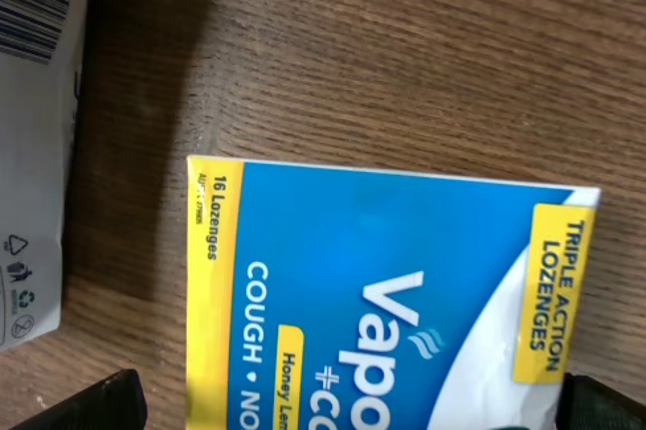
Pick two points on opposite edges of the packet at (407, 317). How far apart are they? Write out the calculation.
Physical span ≈ 7.7 cm
Edges: (188, 316), (573, 319)
Apparent span = √((573 - 188)² + (319 - 316)²) = 385 px
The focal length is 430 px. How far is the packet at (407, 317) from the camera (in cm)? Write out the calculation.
Depth = focal length × physical span / apparent span = 430 × 7.7 / 385 = 8.6 cm
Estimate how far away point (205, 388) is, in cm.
9.1
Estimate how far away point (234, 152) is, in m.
0.113
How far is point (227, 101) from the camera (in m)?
0.112
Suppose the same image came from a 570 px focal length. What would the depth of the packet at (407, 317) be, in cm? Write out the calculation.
Depth = focal length × physical span / apparent span = 570 × 7.7 / 385 = 11.4 cm
